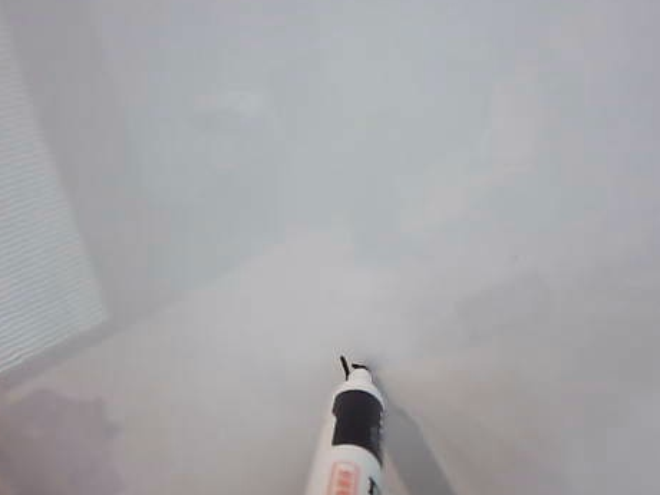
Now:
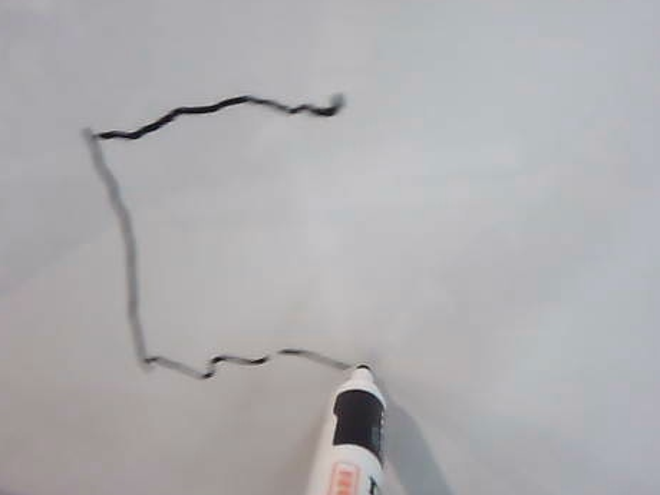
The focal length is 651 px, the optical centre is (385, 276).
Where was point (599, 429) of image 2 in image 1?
out of view
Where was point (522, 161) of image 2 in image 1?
out of view
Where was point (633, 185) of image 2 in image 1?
out of view
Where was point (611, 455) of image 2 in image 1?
out of view
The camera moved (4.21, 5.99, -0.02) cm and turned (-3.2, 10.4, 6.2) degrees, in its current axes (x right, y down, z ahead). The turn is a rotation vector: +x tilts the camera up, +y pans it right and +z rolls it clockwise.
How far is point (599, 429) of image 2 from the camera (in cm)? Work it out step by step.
Same point in image 1: out of view, so can't triangulate
Depth by eye: about 16.9 cm
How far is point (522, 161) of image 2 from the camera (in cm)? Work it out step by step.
Same point in image 1: out of view, so can't triangulate
Depth by eye: about 14.2 cm
